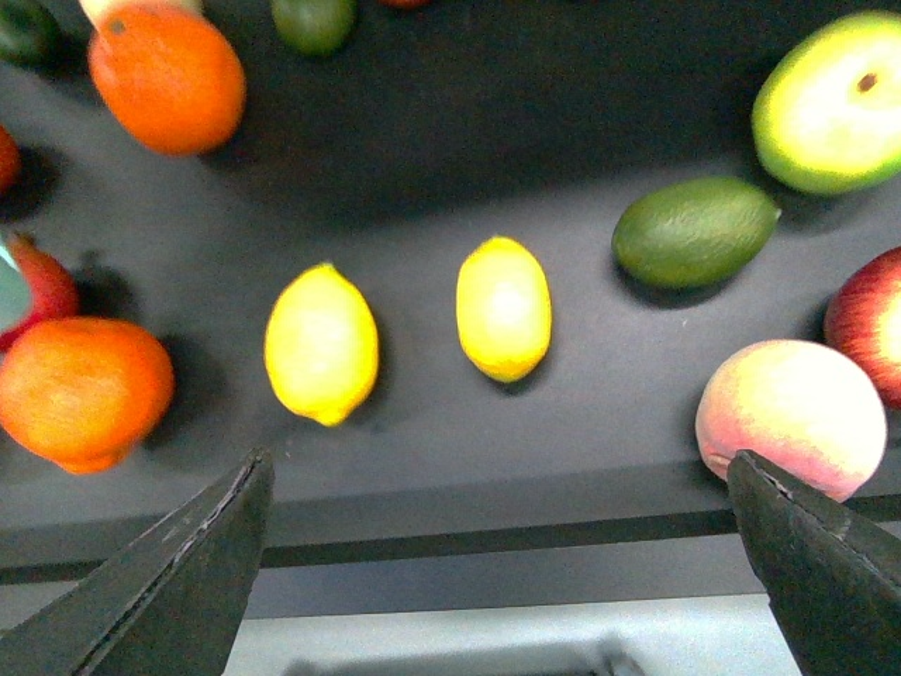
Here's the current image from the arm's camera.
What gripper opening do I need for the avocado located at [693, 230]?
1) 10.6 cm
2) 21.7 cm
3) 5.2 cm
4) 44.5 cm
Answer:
3
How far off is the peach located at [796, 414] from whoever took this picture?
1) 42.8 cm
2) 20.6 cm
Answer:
2
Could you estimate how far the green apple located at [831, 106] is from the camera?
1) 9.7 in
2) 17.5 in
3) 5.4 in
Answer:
1
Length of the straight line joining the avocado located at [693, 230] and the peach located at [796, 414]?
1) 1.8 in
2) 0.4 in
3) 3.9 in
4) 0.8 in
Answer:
3
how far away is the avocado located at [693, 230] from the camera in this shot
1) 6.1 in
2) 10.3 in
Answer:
2
